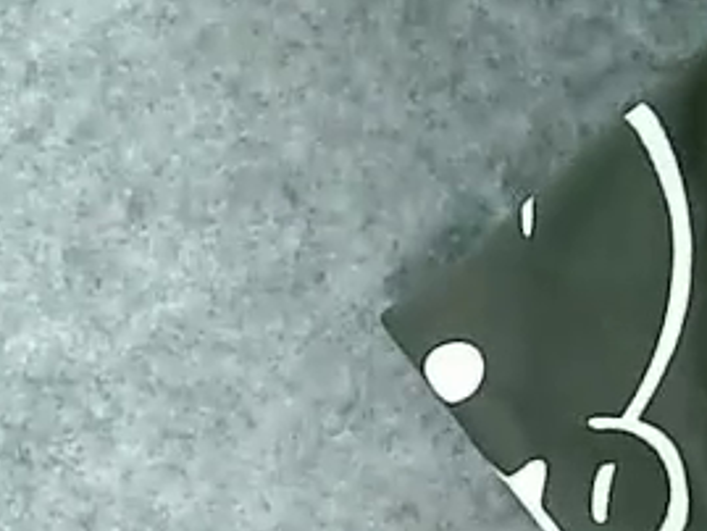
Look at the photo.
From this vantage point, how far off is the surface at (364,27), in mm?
221
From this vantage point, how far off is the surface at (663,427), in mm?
203
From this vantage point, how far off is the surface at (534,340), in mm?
209
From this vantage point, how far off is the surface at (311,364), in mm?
223
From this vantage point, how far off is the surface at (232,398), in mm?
225
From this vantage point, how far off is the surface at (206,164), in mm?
225
